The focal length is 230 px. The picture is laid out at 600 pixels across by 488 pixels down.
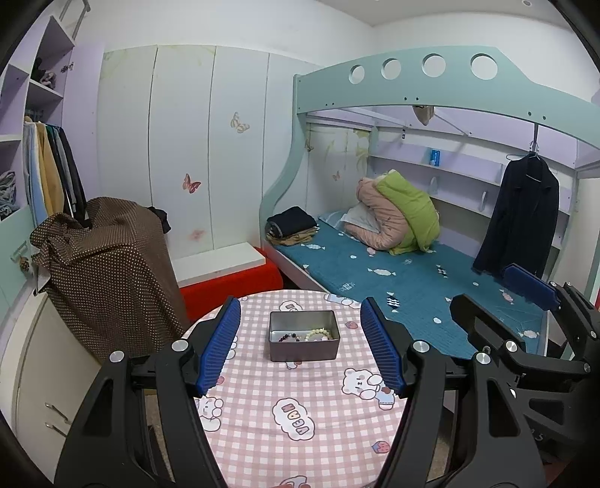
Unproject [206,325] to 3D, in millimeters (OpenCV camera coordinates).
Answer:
(-42, 37, 93)

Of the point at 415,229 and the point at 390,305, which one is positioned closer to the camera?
the point at 390,305

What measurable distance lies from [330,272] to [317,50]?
1.724 meters

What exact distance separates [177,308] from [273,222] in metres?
0.872

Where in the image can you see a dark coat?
(521, 210)

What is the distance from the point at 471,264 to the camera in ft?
4.448

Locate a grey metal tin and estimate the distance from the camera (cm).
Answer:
[304,353], 43.1 cm

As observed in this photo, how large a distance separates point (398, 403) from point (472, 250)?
1.637 m

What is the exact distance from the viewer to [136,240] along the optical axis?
2.139 feet

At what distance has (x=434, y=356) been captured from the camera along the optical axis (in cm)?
6.9

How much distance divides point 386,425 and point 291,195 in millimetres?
1652

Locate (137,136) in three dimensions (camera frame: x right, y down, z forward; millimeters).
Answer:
(-975, -626, 1011)

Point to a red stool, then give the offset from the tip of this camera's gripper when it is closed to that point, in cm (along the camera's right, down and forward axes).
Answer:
(233,289), offset (-41.6, 26.1, 123.0)

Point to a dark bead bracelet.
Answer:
(289, 338)

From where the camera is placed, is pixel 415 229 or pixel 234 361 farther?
pixel 415 229

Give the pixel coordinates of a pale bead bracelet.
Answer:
(319,334)

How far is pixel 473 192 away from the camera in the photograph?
1.343 m

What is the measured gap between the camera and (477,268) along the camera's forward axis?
48.60 inches

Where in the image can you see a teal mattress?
(413,278)

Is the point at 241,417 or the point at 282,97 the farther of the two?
the point at 282,97

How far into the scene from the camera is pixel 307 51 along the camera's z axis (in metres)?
1.358

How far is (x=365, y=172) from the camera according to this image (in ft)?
7.023

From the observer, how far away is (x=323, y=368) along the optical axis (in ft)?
1.402
